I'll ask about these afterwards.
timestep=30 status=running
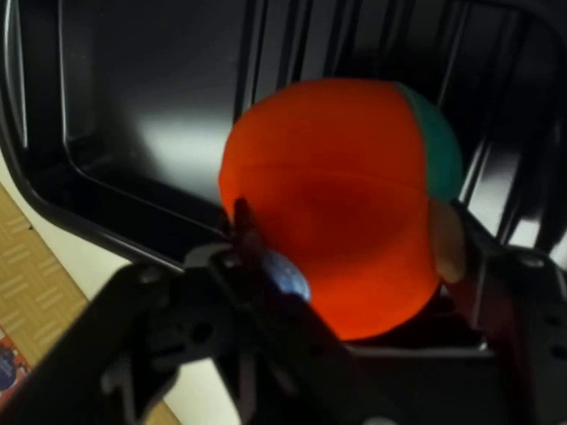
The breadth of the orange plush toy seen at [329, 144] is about 3 in.
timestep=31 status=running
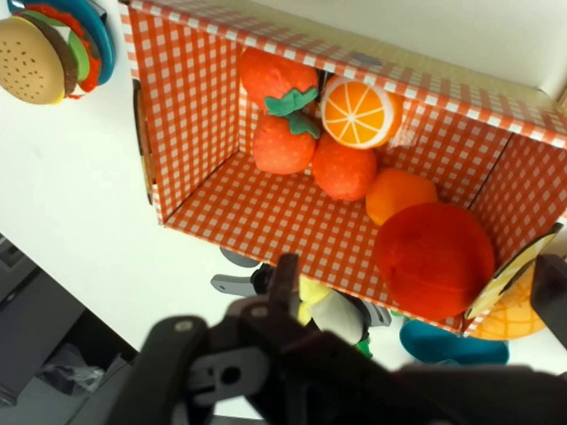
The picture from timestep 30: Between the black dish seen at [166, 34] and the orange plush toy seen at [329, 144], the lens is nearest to the orange plush toy.
